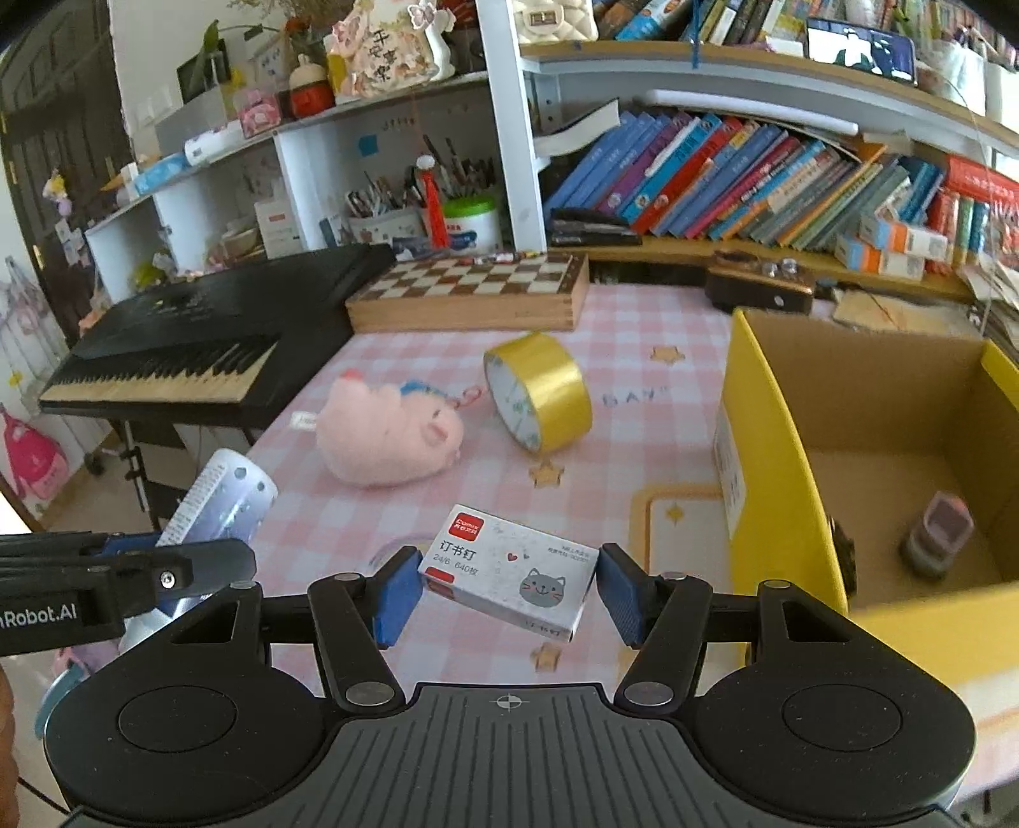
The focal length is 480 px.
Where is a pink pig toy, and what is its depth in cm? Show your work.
Pixel: (380, 435)
Endpoints: (316, 418), (458, 456)
Apparent size = sqrt((458 - 316)**2 + (456 - 418)**2) = 147 px
Actual size ~ 10.8 cm
Distance from the camera = focal length * actual size / apparent size = 480 * 10.8 / 147 = 35.3 cm
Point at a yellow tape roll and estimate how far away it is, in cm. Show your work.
Pixel: (535, 383)
Endpoints: (518, 339), (560, 447)
Apparent size = sqrt((560 - 518)**2 + (447 - 339)**2) = 116 px
Actual size ~ 8.3 cm
Distance from the camera = focal length * actual size / apparent size = 480 * 8.3 / 116 = 34.3 cm
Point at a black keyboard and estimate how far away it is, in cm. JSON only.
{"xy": [221, 349], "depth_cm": 59.0}
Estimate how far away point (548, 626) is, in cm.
12.4
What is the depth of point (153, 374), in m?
0.59
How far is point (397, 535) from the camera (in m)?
0.32
